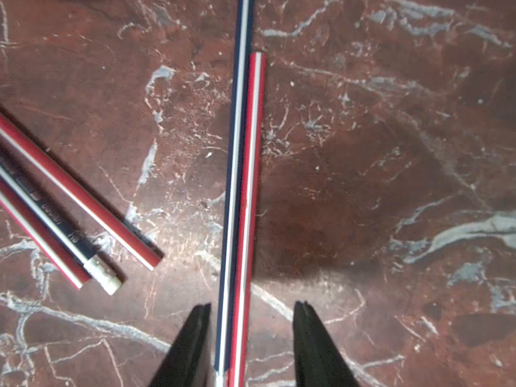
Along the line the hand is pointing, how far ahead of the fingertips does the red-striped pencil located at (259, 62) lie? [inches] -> 2.8 inches more.
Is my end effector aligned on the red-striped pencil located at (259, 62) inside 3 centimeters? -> no
